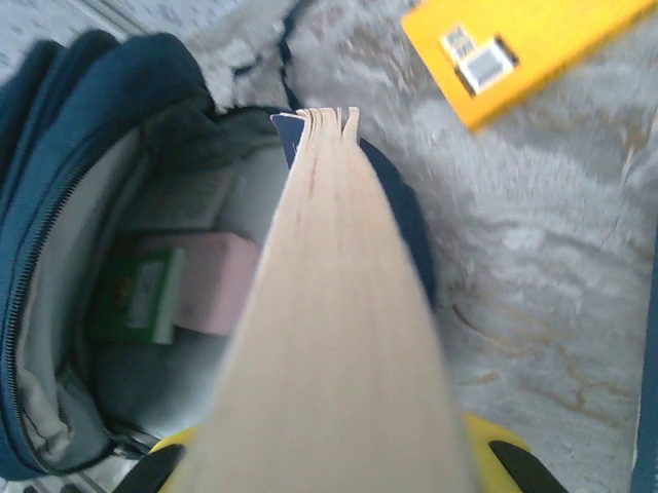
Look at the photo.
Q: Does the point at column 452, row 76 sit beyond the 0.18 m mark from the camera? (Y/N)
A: Y.
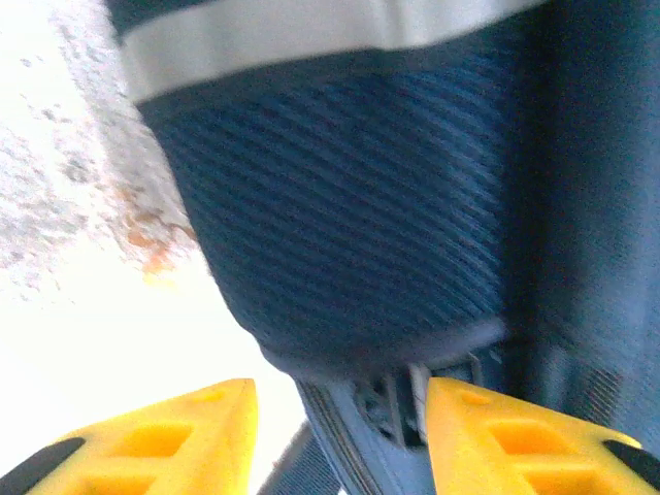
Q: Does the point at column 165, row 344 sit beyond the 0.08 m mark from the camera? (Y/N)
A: Y.
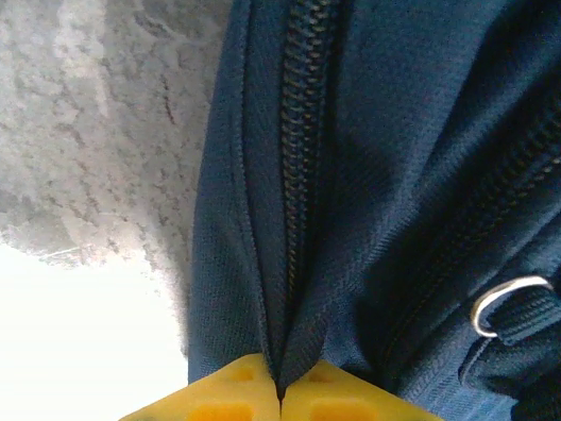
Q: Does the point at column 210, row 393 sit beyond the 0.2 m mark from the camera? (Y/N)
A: N.
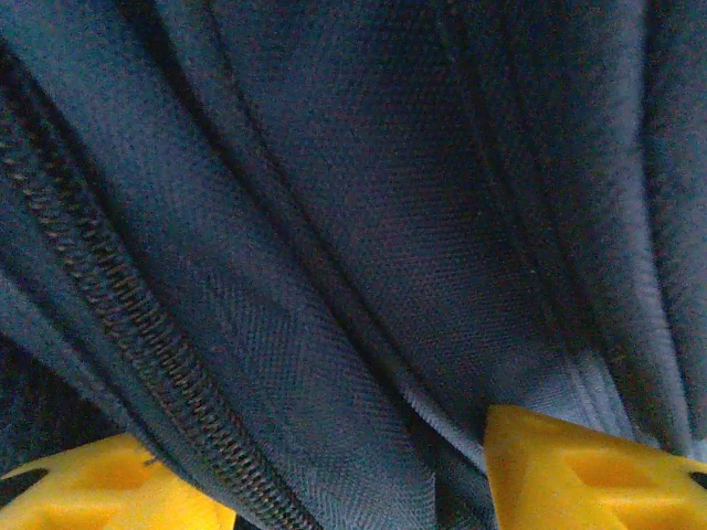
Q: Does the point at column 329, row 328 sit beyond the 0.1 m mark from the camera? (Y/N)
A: N.
